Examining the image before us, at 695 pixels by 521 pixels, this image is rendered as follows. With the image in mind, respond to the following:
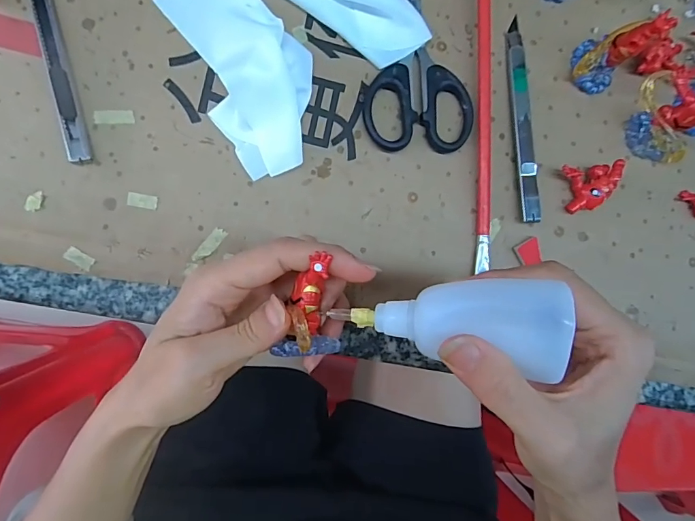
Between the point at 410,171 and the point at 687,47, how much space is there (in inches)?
8.88

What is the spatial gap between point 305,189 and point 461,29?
0.483 ft

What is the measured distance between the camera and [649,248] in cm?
29.7

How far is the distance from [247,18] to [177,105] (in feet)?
0.207

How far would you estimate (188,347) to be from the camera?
0.635ft

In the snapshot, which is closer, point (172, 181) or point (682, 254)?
point (172, 181)

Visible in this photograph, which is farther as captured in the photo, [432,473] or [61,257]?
[432,473]

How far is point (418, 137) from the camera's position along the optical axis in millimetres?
274

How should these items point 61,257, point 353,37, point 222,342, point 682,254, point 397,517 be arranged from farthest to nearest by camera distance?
1. point 397,517
2. point 682,254
3. point 353,37
4. point 61,257
5. point 222,342

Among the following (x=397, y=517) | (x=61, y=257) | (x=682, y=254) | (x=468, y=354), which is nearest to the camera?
(x=468, y=354)

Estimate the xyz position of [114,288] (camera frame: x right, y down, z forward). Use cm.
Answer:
(-13.5, 1.6, 25.4)

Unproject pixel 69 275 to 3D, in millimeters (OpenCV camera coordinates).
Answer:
(-159, 8, 251)

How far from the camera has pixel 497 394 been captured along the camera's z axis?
0.166m

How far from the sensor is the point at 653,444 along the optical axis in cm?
57.2

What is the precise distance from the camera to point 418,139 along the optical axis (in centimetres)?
27.4

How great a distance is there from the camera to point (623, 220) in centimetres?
29.5

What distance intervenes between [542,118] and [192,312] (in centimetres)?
24.8

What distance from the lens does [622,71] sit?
0.300 meters

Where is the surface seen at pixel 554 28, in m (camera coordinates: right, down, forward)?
(0.139, -0.156, 0.294)

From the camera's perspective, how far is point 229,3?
0.246 meters

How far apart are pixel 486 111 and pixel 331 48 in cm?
10.3

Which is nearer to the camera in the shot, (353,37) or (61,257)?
(61,257)

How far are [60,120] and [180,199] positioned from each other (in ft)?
0.243
